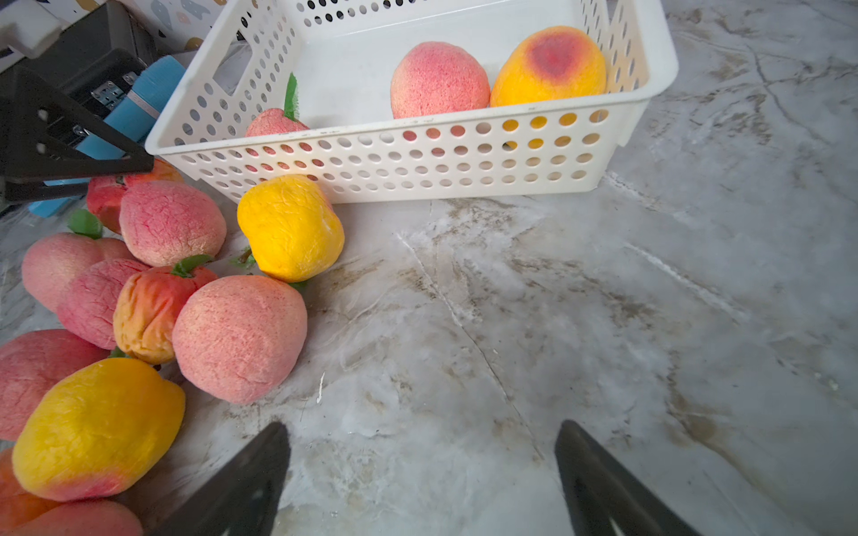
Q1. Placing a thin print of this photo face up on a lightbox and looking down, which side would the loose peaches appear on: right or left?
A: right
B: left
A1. B

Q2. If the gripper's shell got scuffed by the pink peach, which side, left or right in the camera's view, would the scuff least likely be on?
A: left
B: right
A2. B

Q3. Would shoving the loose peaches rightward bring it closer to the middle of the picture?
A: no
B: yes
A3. B

